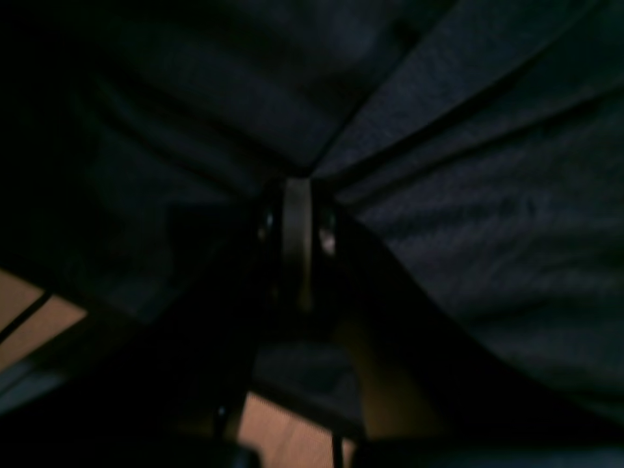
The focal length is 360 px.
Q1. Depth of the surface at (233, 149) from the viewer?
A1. Looks like 153mm.

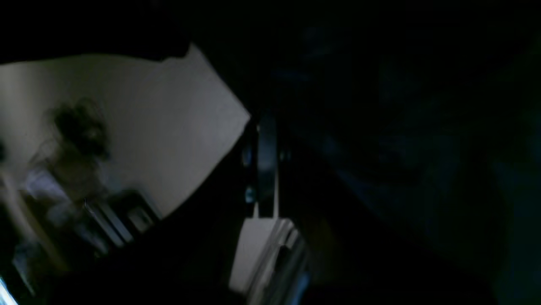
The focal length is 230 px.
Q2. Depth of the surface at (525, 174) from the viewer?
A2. Looks like 141mm.

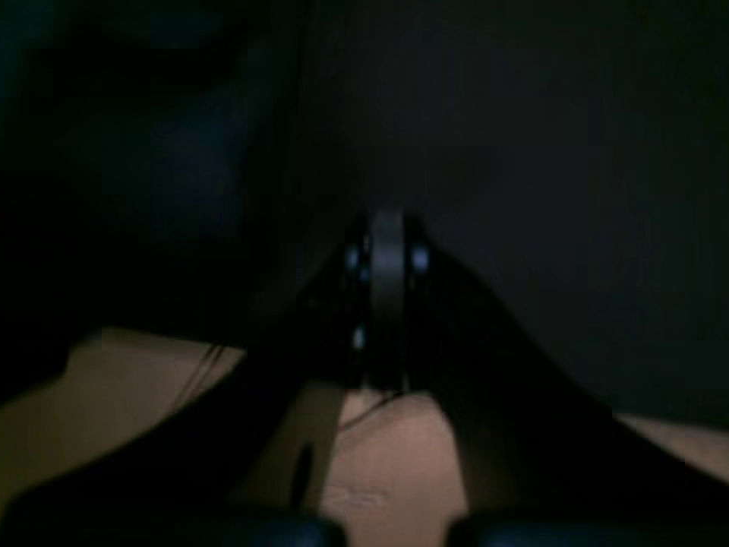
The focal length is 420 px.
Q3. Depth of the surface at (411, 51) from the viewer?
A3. Looks like 160mm.

